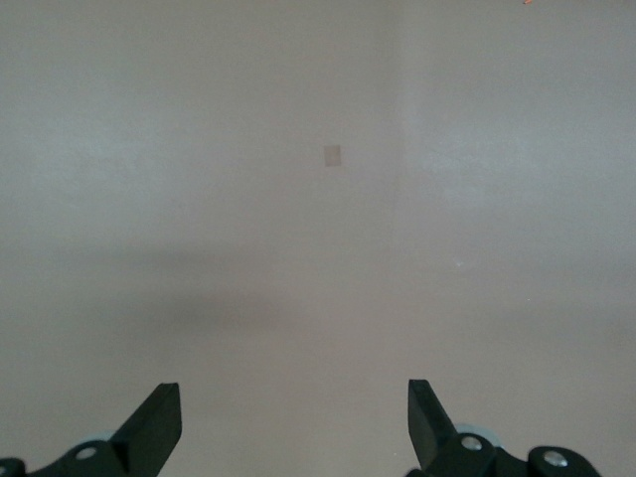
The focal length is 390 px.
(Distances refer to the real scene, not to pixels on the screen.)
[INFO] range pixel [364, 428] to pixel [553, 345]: 316 mm.
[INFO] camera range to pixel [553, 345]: 579 mm.
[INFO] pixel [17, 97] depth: 549 mm.
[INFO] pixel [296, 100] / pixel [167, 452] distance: 493 mm.
